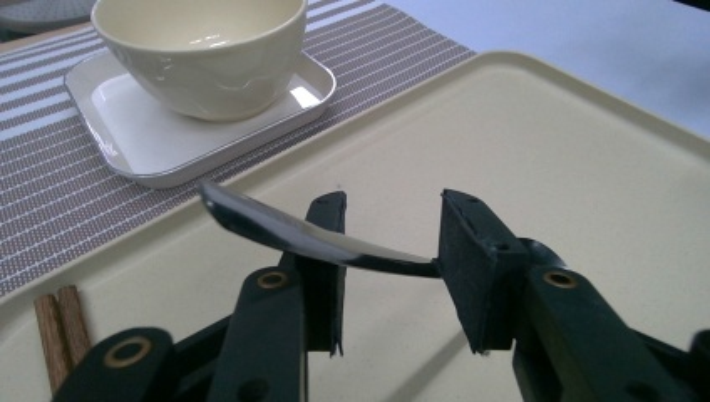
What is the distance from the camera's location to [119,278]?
0.559 ft

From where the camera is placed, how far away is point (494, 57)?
291 mm

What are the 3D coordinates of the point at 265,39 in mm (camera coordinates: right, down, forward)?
(-48, -86, 192)

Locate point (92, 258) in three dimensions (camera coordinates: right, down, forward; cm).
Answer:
(-12.1, 2.7, 16.6)

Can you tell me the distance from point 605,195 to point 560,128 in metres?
0.060

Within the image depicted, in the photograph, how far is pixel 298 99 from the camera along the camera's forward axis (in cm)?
25.9

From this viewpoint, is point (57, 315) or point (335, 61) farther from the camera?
point (335, 61)

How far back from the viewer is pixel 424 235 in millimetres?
190

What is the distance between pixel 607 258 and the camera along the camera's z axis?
0.183 meters

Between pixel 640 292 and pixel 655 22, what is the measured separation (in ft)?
1.099

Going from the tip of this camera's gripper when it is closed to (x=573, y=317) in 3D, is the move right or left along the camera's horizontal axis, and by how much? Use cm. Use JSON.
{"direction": "right", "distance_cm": 2.6}

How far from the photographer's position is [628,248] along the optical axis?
187 mm

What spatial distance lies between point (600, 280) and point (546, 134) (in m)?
0.108

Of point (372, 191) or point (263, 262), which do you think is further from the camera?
point (372, 191)

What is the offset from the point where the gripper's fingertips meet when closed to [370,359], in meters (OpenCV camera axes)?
(-0.003, 0.058, 0.036)

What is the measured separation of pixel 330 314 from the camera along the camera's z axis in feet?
0.257

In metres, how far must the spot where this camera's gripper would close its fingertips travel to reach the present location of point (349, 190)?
0.096

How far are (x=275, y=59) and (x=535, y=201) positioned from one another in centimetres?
16.9

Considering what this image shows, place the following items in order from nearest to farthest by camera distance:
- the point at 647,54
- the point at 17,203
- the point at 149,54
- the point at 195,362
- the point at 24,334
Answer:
1. the point at 195,362
2. the point at 24,334
3. the point at 149,54
4. the point at 17,203
5. the point at 647,54

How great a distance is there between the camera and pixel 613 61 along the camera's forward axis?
311mm

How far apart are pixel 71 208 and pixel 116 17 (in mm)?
117

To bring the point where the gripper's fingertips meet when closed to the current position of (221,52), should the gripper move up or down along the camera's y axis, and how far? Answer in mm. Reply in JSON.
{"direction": "up", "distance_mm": 82}

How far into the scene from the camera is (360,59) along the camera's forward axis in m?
0.304

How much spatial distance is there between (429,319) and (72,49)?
0.355 metres

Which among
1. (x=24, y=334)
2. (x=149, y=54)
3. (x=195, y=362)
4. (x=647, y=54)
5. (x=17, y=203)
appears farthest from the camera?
(x=647, y=54)

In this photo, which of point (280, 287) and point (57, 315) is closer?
point (280, 287)

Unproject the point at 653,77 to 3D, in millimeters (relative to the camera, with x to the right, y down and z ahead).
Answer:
(244, -101, 296)
